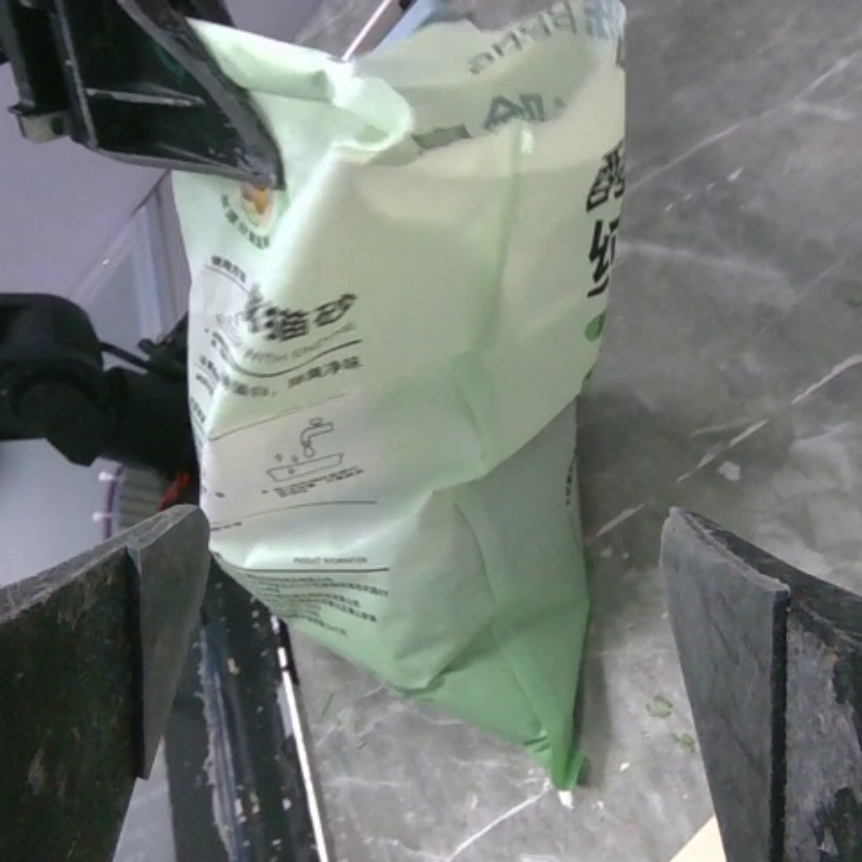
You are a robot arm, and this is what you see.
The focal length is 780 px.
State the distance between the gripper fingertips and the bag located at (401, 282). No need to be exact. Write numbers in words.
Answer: nine centimetres
